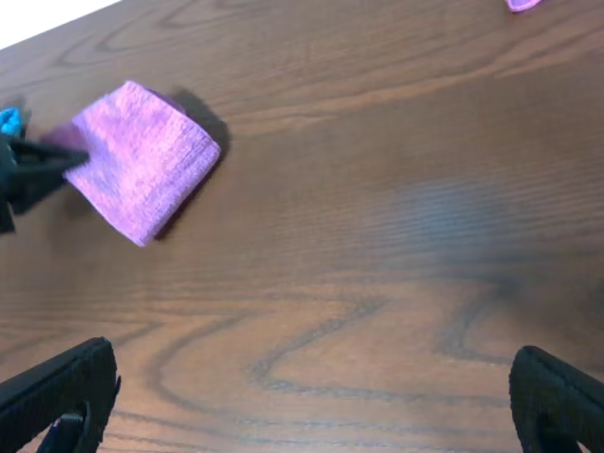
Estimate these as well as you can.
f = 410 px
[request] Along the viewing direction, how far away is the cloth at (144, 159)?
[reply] 38.8 cm
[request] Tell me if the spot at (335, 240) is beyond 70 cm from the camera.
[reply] No
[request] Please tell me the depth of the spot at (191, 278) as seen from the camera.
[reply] 36.3 cm
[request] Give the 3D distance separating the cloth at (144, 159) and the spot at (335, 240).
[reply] 20.1 cm
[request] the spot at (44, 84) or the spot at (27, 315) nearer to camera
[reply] The spot at (27, 315)
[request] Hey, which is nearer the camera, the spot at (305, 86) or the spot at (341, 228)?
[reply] The spot at (341, 228)
